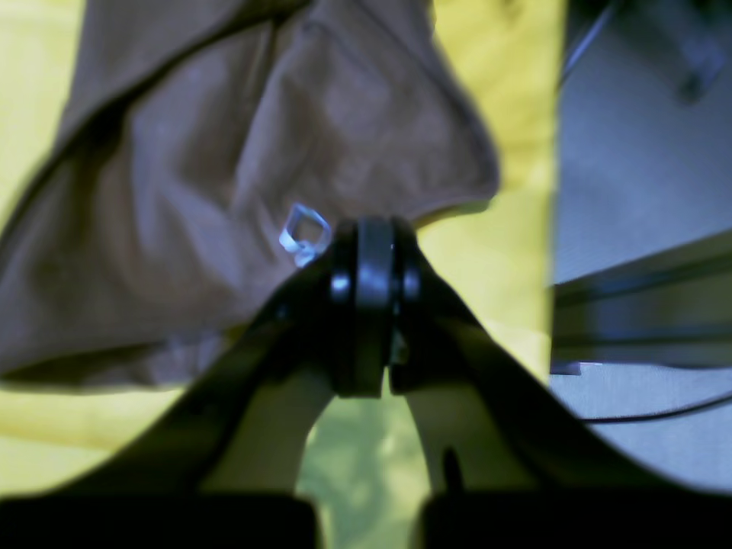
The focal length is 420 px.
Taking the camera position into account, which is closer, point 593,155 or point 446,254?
point 446,254

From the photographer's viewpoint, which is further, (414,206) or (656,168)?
(656,168)

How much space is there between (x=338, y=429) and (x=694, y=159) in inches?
48.56

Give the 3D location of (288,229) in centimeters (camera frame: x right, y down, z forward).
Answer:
(-3.9, -2.2, 20.8)

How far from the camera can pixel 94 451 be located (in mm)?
195

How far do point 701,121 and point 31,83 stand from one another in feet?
4.45

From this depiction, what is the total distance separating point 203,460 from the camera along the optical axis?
53 mm

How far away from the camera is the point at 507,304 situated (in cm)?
22.7

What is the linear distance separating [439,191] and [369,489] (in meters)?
0.15

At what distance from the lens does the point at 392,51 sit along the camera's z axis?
0.22 m

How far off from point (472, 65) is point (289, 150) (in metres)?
0.14

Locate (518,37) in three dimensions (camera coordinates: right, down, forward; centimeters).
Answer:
(10.3, -15.9, 27.9)

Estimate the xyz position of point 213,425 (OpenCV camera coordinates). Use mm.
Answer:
(-22, 21, 58)

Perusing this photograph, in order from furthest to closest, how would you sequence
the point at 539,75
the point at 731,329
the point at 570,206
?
the point at 570,206, the point at 539,75, the point at 731,329

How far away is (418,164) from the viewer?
22.5 cm

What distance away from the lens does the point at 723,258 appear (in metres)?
0.18

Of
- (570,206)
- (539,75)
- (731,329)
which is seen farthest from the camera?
(570,206)

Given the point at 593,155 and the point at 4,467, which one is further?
the point at 593,155

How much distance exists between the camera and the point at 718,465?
0.92 metres

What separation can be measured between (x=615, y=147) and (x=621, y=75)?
0.20m

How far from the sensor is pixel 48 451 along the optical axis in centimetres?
19.3

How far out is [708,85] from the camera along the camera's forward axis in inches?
42.11

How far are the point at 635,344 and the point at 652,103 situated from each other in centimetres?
110.2
